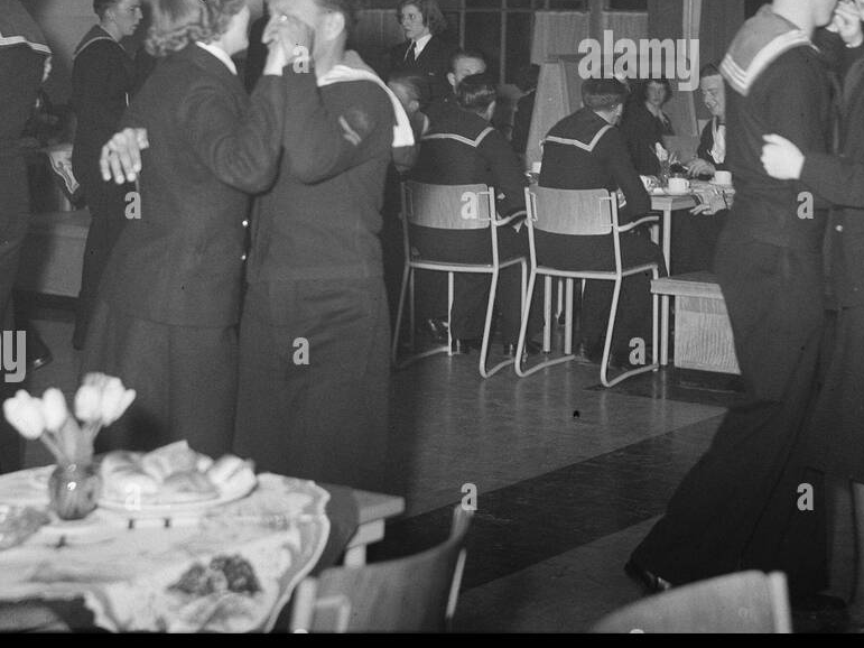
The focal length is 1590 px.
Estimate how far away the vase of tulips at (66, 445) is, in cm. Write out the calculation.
Edges: (83, 377), (83, 518)
Actual size ≈ 21.3 cm
Size in pixels = 518 - 377 = 141 px
Distance from the camera = focal length * actual size / size in pixels = 1590 * 21.3 / 141 = 240.2 cm
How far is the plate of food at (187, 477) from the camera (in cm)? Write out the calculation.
Edges: (97, 494), (254, 469)
Actual size ≈ 24.5 cm
Size in pixels = sqrt((254 - 97)^2 + (494 - 469)^2) = 159 px
Distance from the camera = focal length * actual size / size in pixels = 1590 * 24.5 / 159 = 245.0 cm
